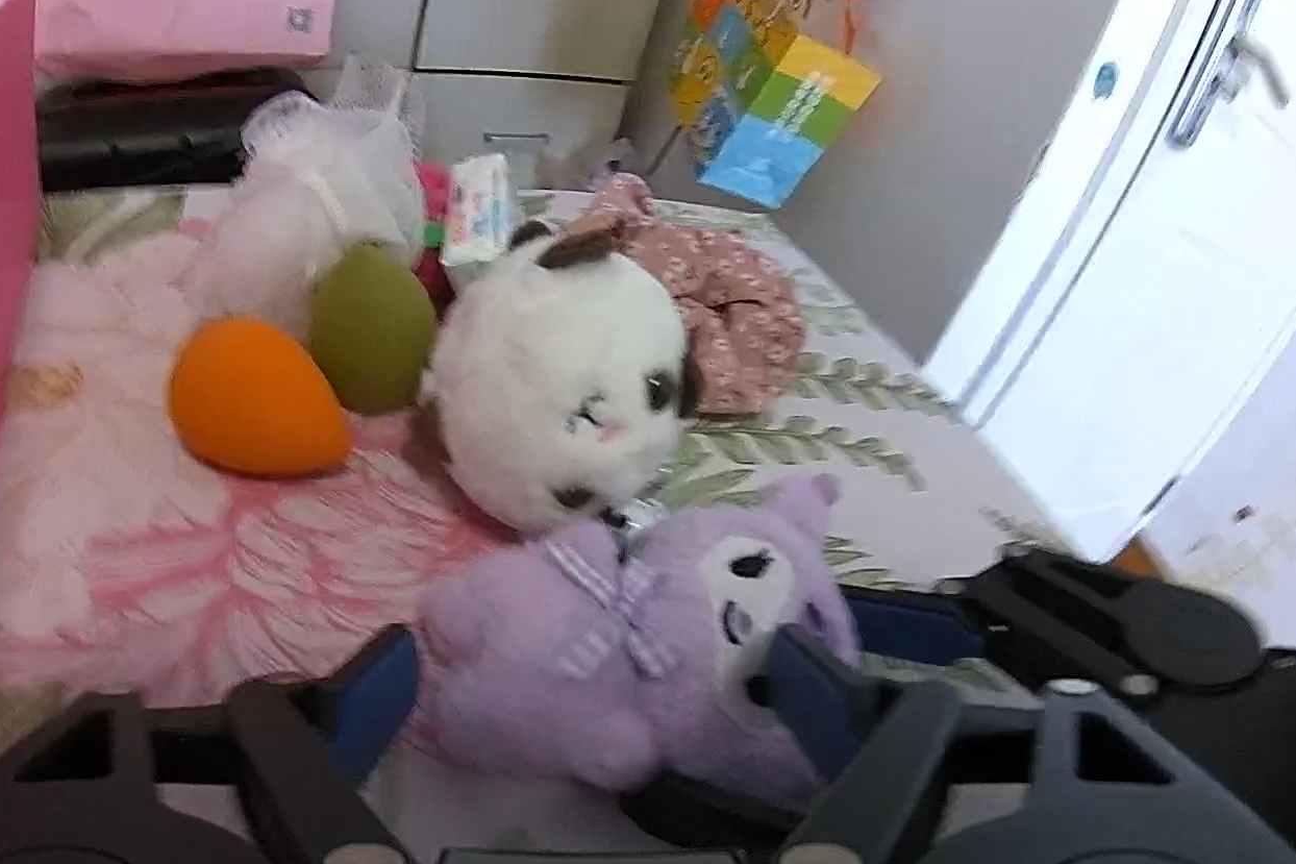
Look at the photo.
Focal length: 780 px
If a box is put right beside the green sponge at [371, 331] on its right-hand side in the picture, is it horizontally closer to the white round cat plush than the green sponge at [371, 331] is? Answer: Yes.
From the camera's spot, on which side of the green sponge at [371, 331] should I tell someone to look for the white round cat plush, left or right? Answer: Right.
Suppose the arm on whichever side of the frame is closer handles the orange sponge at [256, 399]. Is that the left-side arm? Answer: Yes.
